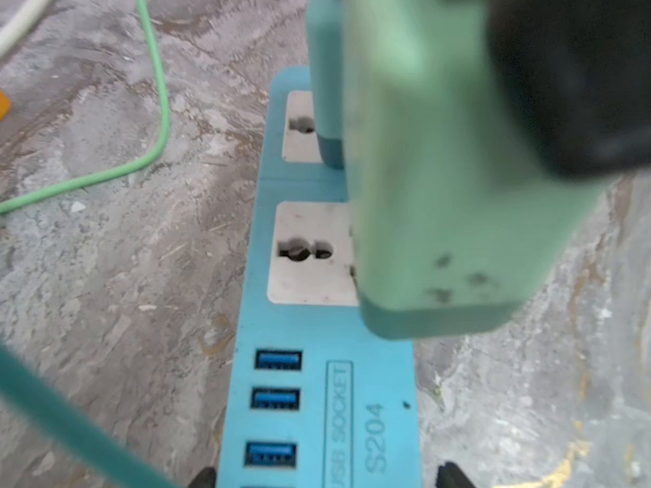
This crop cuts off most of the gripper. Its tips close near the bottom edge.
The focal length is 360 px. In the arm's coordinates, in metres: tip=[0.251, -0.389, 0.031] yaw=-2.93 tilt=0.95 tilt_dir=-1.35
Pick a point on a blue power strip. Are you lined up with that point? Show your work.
Blue power strip: pixel (319, 425)
Where the gripper would land if lowered straight down: (329, 478)
Gap right in the picture ≈ -0.002 m
Gap up in the picture ≈ 0.011 m
Picture right, in the arm's axes = (cos(yaw), sin(yaw)) = (cos(-2.93), sin(-2.93)) = (-0.978, -0.210)
Picture up, in the arm's axes = (-sin(yaw), cos(yaw)) = (0.210, -0.978)
Move = gap right × picture right + gap up × picture up = -0.002 × (-0.978, -0.210) + 0.011 × (0.210, -0.978) = (0.004, -0.010) m
Goal = tip + move = (0.251, -0.389) + (0.004, -0.010) = (0.255, -0.399) m
Length of the move = √(0.004² + (-0.010)²) = 0.011 m
Lined up (within 0.02 m)? 0.011 < 0.02, so yes
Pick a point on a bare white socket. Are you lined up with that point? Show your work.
Bare white socket: pixel (305, 253)
Where the gripper would land if lowered straight down: (329, 478)
Gap right in the picture ≈ -0.006 m
Gap up in the picture ≈ 0.056 m
Picture right, in the arm's axes = (cos(yaw), sin(yaw)) = (cos(-2.93), sin(-2.93)) = (-0.978, -0.210)
Picture up, in the arm's axes = (-sin(yaw), cos(yaw)) = (0.210, -0.978)
Move = gap right × picture right + gap up × picture up = -0.006 × (-0.978, -0.210) + 0.056 × (0.210, -0.978) = (0.018, -0.054) m
Goal = tip + move = (0.251, -0.389) + (0.018, -0.054) = (0.269, -0.443) m
Length of the move = √(0.018² + (-0.054)²) = 0.057 m
Lined up (within 0.02 m)? 0.057 ≥ 0.02, so no
